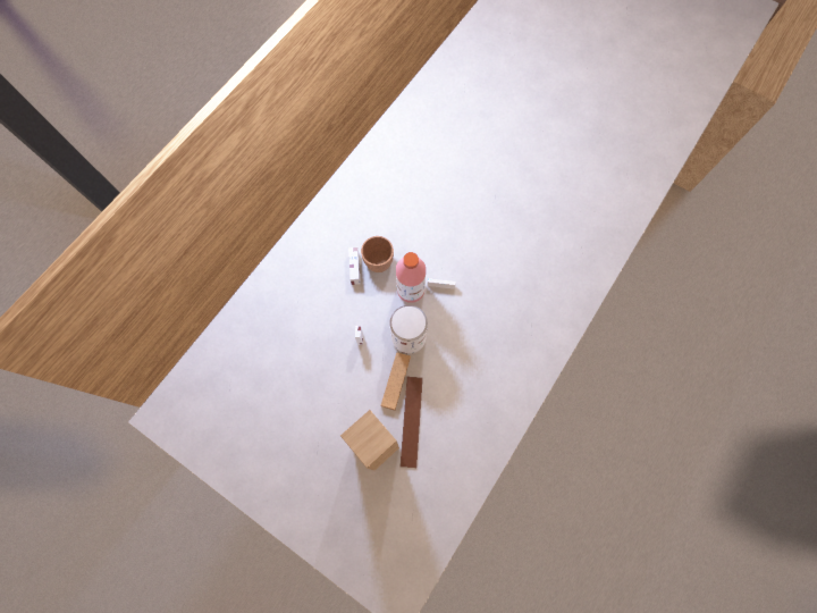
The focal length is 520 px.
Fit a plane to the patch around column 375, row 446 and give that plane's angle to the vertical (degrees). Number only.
90
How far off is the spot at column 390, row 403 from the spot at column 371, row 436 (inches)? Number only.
7.7
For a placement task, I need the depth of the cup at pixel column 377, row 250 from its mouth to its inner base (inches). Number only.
2.2
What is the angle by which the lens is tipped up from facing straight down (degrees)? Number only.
19
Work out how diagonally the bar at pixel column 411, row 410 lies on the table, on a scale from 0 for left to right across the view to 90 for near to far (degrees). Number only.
86
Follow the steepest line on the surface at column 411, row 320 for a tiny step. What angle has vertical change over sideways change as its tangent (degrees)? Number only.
0
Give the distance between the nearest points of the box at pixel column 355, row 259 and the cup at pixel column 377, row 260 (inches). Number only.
0.4
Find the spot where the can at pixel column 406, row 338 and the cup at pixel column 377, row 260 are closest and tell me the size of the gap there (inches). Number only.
4.6
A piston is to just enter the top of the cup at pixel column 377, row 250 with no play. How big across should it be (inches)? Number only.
2.5
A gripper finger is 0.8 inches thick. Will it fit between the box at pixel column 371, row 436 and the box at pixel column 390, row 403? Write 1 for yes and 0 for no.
1
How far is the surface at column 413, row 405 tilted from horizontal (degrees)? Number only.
0
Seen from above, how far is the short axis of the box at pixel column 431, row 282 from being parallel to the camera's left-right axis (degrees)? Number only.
82
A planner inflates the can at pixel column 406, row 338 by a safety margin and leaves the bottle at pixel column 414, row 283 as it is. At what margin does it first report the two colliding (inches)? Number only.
1.6
